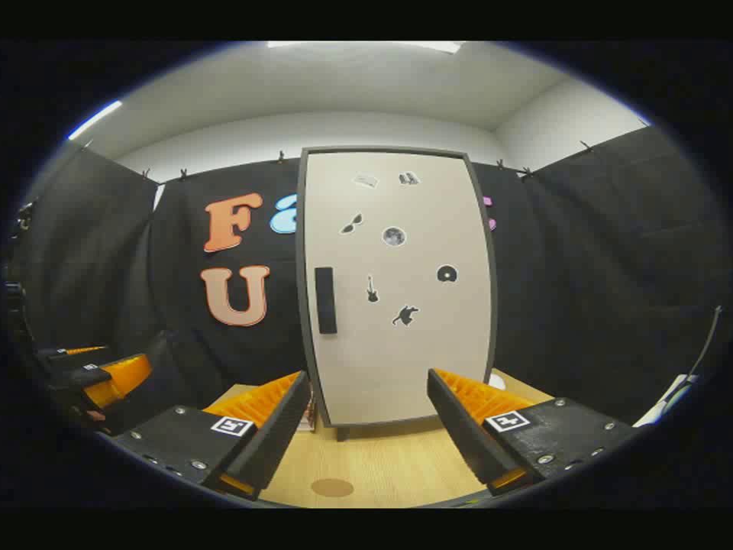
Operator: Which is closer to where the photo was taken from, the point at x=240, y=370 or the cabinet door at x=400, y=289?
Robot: cabinet door at x=400, y=289
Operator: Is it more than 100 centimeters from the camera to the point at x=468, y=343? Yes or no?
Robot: no
